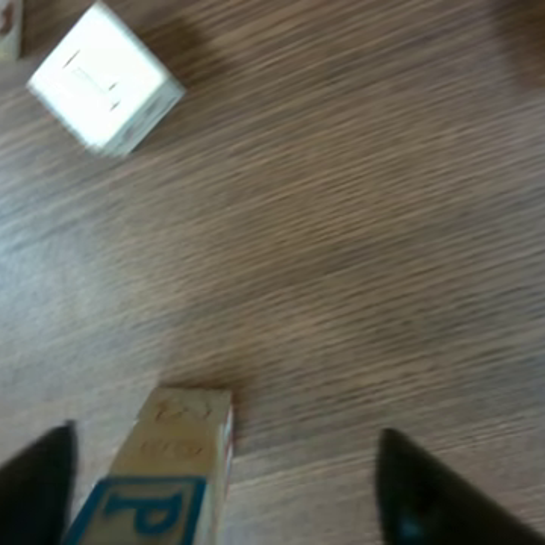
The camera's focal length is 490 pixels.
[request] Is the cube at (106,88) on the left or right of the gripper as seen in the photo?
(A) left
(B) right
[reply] (A)
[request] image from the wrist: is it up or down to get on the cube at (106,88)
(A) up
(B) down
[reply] (A)
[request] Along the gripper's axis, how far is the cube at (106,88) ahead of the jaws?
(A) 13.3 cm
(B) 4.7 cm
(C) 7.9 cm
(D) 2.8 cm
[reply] (C)
